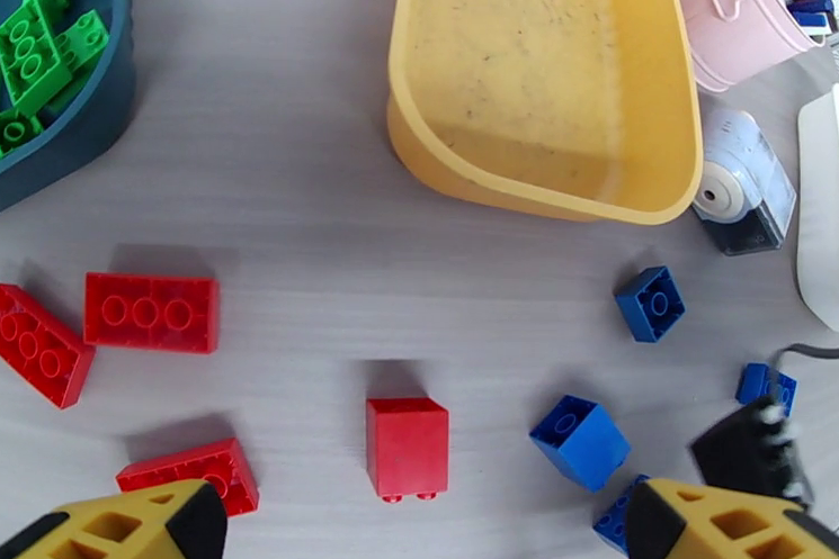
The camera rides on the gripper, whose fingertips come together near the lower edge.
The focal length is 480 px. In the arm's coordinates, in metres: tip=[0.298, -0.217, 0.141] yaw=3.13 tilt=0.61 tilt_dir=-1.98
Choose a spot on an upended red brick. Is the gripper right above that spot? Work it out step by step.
Upended red brick: at (408, 444)
Spot straight below the gripper: (338, 418)
Gap right in the picture ~ 0.025 m
Gap up in the picture ~ -0.007 m
Picture right, in the arm's axes = (cos(yaw), sin(yaw)) = (cos(3.13), sin(3.13)) = (-1.000, 0.012)
Picture up, in the arm's axes = (-sin(yaw), cos(yaw)) = (-0.012, -1.000)
Move = gap right * picture right + gap up * picture up = 0.025 * (-1.000, 0.012) + (-0.007) * (-0.012, -1.000) = (-0.025, 0.007) m
Target = tip + move = (0.298, -0.217) + (-0.025, 0.007) = (0.273, -0.210) m
Distance to move = sqrt((-0.025)**2 + 0.007**2) = 0.026 m
Lined up (within 0.02 m)? 0.026 >= 0.02, so no
